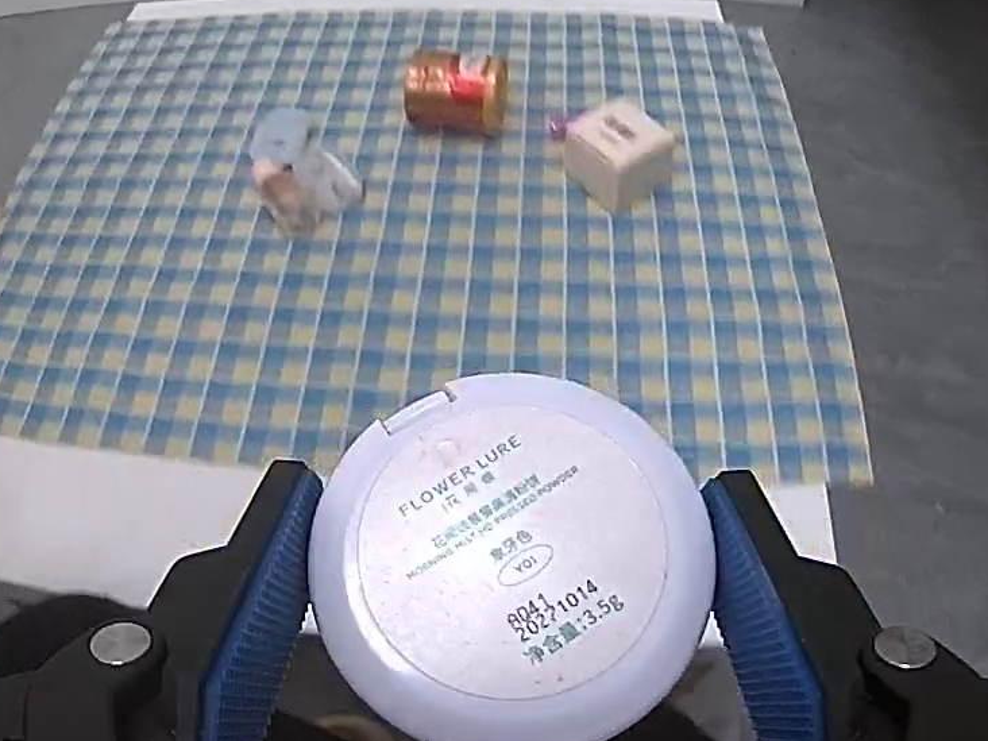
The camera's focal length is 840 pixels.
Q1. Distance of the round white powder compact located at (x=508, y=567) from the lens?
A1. About 10.2 centimetres.

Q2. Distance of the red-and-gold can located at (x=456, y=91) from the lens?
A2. About 55.6 centimetres.

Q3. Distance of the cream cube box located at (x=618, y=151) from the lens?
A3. About 52.1 centimetres.

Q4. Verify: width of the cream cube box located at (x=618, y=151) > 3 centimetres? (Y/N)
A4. Y.

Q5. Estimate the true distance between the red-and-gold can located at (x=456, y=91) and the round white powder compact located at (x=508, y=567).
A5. About 48.2 centimetres.

